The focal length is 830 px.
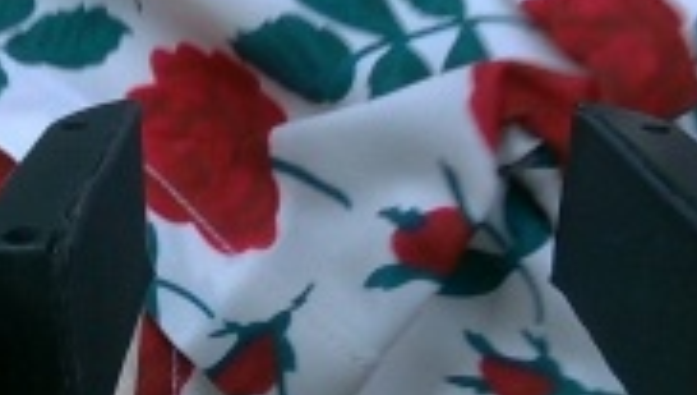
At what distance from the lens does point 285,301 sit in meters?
0.129

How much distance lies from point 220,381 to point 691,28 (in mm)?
101

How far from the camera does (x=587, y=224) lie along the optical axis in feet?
0.324

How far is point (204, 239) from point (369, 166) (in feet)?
0.093

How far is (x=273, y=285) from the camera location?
13.0cm

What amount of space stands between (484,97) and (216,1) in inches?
1.87

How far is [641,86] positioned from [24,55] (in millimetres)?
109

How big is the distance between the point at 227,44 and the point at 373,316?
0.170 feet

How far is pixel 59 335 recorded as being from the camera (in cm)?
7.1

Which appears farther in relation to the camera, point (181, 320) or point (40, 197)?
point (181, 320)

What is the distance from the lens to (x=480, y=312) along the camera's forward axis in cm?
13.3

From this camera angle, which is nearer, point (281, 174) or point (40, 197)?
point (40, 197)

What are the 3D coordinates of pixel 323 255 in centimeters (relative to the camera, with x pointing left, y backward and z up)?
(0.4, -13.1, -0.9)

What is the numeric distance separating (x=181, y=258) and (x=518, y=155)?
0.177 ft

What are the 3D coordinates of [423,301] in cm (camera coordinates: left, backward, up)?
(-1.1, -12.9, -1.6)

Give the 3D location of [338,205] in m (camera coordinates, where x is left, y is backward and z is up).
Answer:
(0.002, -0.133, -0.001)

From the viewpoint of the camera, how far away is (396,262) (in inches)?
5.08

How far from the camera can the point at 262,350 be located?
126 mm

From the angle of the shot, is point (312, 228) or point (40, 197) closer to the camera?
point (40, 197)

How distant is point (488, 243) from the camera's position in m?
0.133

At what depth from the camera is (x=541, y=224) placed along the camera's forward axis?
13.1 cm
